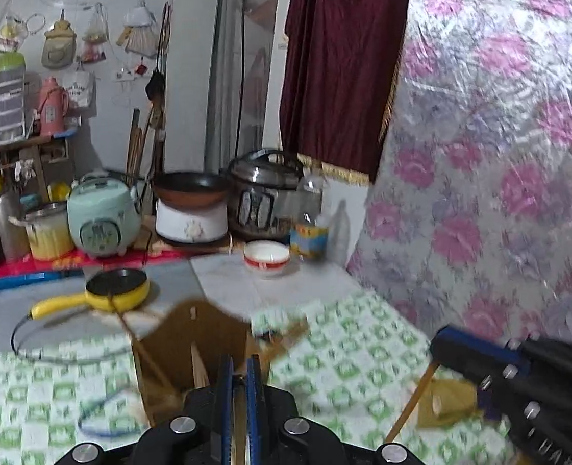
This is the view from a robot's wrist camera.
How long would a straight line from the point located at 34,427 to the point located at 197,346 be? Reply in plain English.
I'd say 29 cm.
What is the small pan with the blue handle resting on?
Its handle is yellow, and it rests on the grey counter.
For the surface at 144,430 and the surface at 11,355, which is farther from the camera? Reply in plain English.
The surface at 11,355.
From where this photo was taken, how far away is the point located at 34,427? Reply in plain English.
Close to 27 cm.
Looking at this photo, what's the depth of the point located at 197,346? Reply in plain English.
I'd estimate 33 cm.
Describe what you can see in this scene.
This is a cluttered home kitchen with pots, pans and containers crowded along the back of a counter, and more items hanging on the wall behind. A green and white patterned surface covers the nearer area, where a brown holder stands. Dark gripper parts show at the bottom and right edges, next to a shiny floral covering and a dark red curtain.
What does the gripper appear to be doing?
It seems to be handling thin wooden sticks or utensils near the brown holder.
